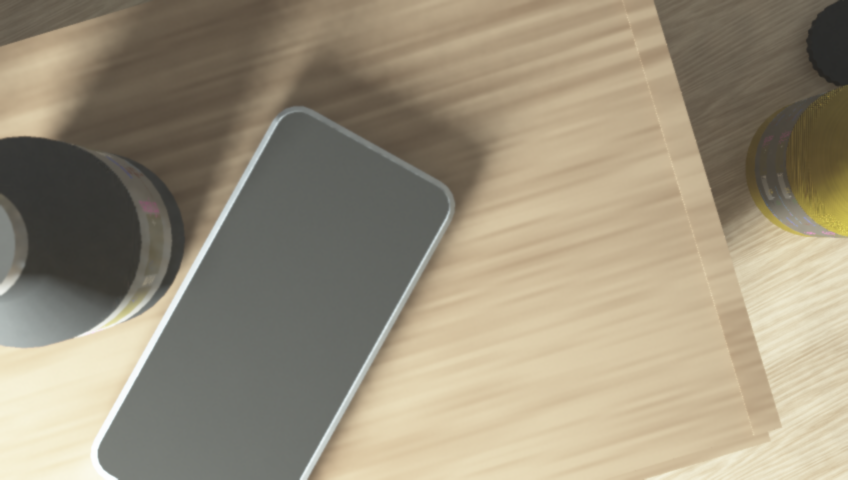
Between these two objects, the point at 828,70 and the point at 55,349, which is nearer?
the point at 55,349

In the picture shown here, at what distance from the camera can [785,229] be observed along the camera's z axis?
1.371 meters

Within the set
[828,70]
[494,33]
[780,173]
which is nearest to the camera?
[494,33]

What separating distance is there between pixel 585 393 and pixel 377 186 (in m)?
0.102

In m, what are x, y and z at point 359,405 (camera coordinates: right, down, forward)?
(-0.022, 0.057, 0.749)

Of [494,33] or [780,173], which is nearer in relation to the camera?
[494,33]

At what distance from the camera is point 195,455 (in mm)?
740

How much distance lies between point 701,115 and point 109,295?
82.6cm

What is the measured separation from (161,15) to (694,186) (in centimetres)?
19.3

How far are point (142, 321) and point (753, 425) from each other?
0.703 feet

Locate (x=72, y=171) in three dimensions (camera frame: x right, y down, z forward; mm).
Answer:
(-97, -19, 597)

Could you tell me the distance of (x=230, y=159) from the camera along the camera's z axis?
748 mm

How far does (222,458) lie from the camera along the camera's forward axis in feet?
2.429

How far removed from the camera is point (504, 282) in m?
0.748

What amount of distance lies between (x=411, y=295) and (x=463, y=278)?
0.019 meters

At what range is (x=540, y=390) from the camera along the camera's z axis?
2.456ft

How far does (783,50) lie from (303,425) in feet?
2.368

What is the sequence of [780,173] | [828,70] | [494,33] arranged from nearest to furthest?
[494,33]
[780,173]
[828,70]

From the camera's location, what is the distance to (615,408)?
2.456 feet

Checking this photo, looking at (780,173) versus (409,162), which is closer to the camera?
(409,162)

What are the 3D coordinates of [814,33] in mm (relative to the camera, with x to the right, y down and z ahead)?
(247, -130, 1367)

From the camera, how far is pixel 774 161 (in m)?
1.268

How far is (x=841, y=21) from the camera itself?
1.367 meters
